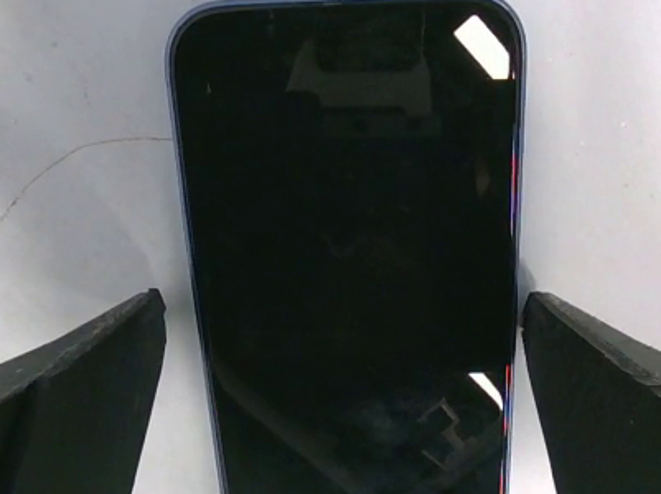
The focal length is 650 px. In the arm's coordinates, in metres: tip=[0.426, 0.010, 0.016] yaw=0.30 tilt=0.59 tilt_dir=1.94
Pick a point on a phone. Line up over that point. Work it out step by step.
Phone: at (350, 282)
Where the gripper would land: (343, 309)
Error right in the image: about 0.001 m
Error up in the image: about 0.008 m
Image right, in the arm's axes = (cos(yaw), sin(yaw)) = (cos(0.30), sin(0.30)) = (0.955, 0.296)
Image up, in the arm's axes = (-sin(yaw), cos(yaw)) = (-0.296, 0.955)
Move = error right * image right + error up * image up = 0.001 * (0.955, 0.296) + 0.008 * (-0.296, 0.955) = (-0.001, 0.008) m
Target = tip + move = (0.426, 0.010) + (-0.001, 0.008) = (0.425, 0.018) m
Distance to move = sqrt((-0.001)^2 + 0.008^2) = 0.008 m
Already lined up (within 0.02 m)? 0.008 < 0.02, so yes
